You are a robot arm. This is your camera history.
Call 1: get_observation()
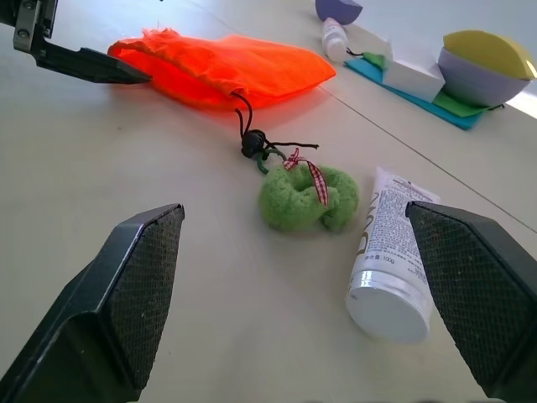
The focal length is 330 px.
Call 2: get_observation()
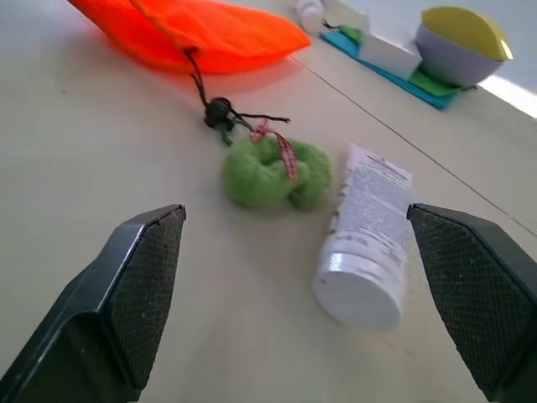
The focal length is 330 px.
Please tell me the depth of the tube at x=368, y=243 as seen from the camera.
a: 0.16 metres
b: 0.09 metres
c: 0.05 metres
a
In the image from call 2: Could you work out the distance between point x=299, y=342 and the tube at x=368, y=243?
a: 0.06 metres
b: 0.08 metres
a
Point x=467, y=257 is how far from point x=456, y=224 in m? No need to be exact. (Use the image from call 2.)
0.01 metres.
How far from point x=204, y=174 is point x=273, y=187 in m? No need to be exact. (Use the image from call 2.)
0.04 metres.
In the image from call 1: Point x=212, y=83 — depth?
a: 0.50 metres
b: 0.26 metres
b
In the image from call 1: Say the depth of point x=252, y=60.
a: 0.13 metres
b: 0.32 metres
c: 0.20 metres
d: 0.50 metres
b
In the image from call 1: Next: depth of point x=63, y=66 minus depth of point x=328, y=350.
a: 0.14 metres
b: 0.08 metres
b
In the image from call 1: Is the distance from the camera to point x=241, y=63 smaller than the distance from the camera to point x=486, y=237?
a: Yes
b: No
b
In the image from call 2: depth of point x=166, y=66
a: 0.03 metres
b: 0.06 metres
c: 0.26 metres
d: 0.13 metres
c
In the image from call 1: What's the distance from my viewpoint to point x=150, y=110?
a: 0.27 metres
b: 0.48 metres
a
